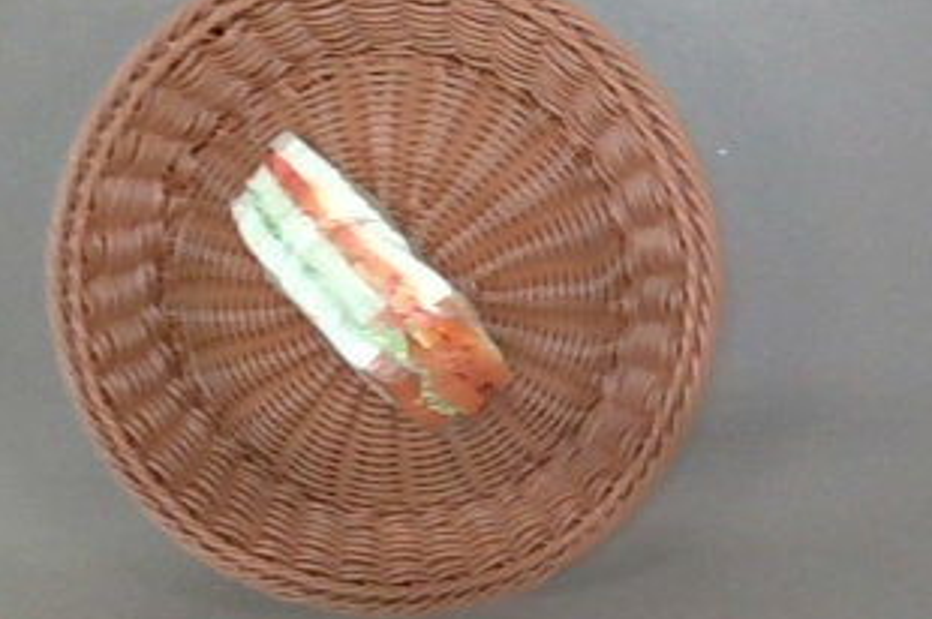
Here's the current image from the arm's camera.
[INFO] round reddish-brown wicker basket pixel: (163, 488)
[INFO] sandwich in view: yes
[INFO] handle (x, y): not in this picture
